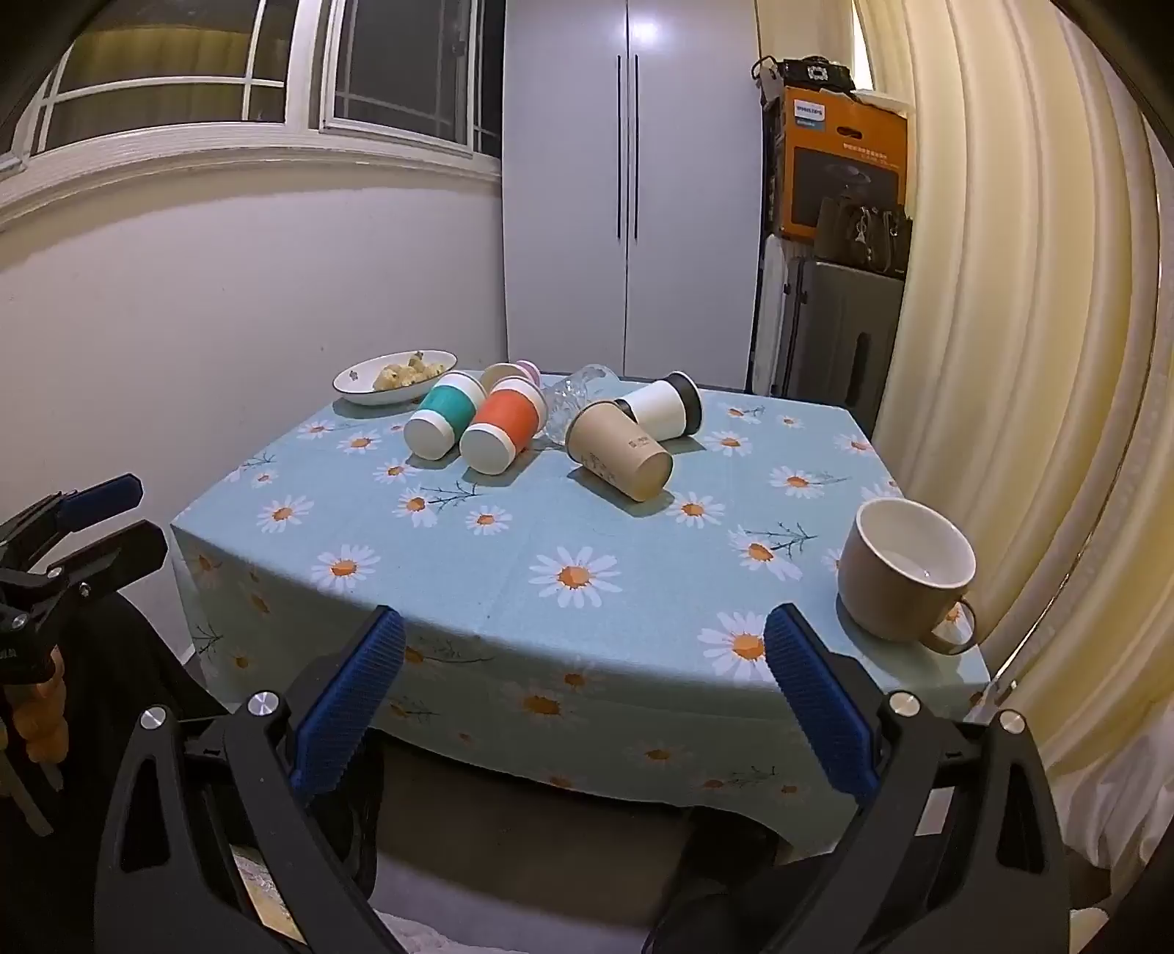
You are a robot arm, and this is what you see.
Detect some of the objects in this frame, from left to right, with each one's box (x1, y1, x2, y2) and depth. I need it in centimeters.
- white oval dish: [333, 350, 457, 407], 66.4 cm
- teal paper cup: [404, 371, 486, 460], 46.5 cm
- orange paper cup: [460, 377, 547, 476], 44.1 cm
- white wardrobe: [502, 0, 762, 389], 132.3 cm
- brown paper cup: [566, 401, 672, 502], 40.1 cm
- white paper cup: [616, 372, 702, 441], 46.7 cm
- gray suitcase: [772, 258, 904, 437], 104.4 cm
- brown handbag: [815, 197, 912, 278], 94.6 cm
- beige ceramic mug: [838, 498, 977, 655], 28.3 cm

